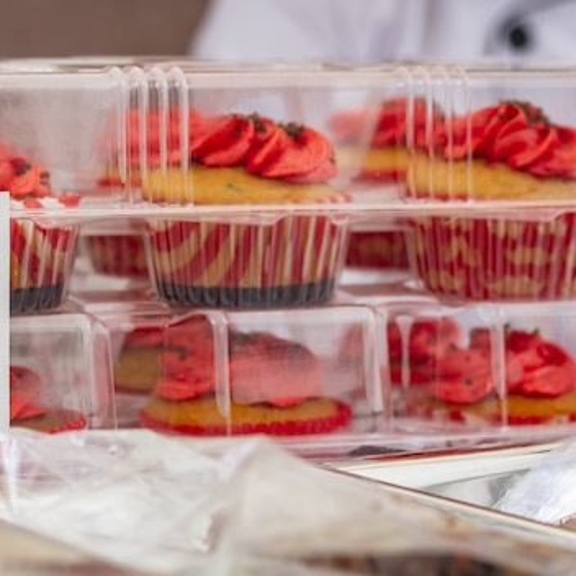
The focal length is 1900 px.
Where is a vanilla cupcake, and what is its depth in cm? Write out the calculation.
Location: (247, 241)
Edge pixels: (187, 303), (311, 130)
Apparent size = √((311 − 187)² + (303 − 130)²) = 213 px
Actual size ≈ 7.8 cm
Distance = focal length × actual size ÷ apparent size = 1900 × 7.8 ÷ 213 = 69.6 cm
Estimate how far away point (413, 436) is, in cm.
69.2
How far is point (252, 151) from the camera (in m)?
0.685
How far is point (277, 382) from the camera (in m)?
0.687
